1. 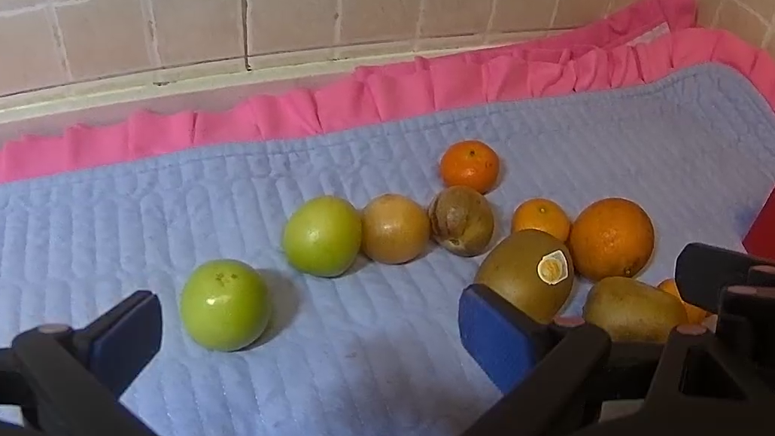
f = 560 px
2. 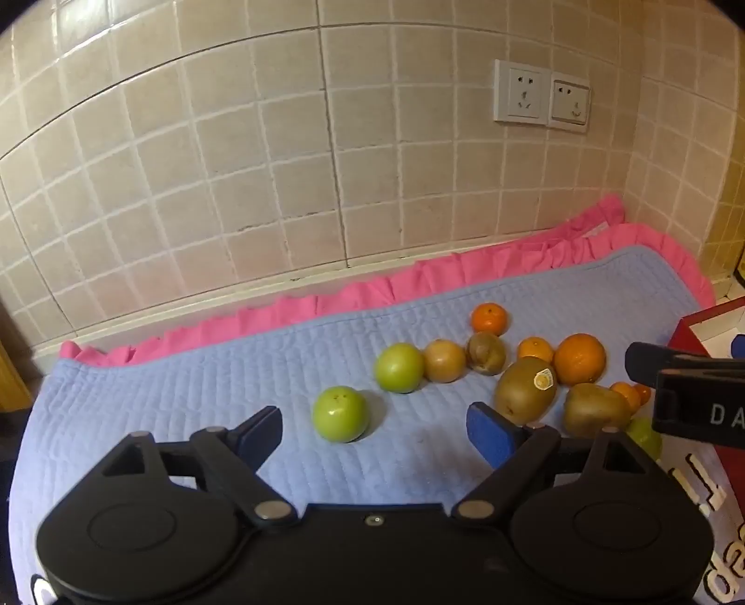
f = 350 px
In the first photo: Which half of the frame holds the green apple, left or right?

left

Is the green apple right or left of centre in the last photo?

right

